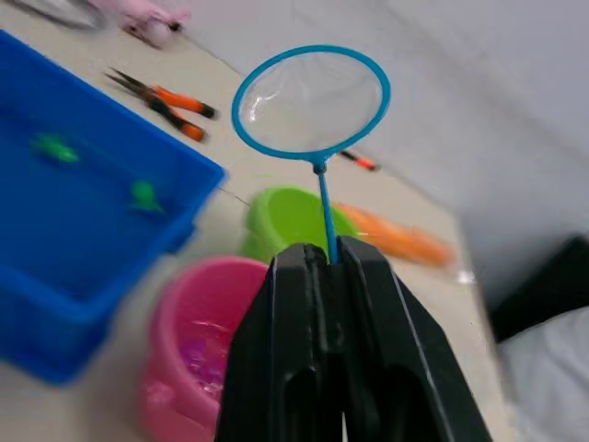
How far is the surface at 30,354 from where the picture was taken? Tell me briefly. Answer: The surface at 30,354 lies at roughly 22.3 centimeters from the camera.
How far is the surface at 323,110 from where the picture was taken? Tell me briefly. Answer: The surface at 323,110 lies at roughly 18.0 centimeters from the camera.
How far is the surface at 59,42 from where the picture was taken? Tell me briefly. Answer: The surface at 59,42 lies at roughly 50.2 centimeters from the camera.
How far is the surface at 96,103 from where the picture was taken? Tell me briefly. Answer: The surface at 96,103 lies at roughly 32.9 centimeters from the camera.
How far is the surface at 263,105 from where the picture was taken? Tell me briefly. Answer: The surface at 263,105 lies at roughly 18.3 centimeters from the camera.
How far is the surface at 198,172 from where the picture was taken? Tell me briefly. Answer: The surface at 198,172 lies at roughly 34.1 centimeters from the camera.
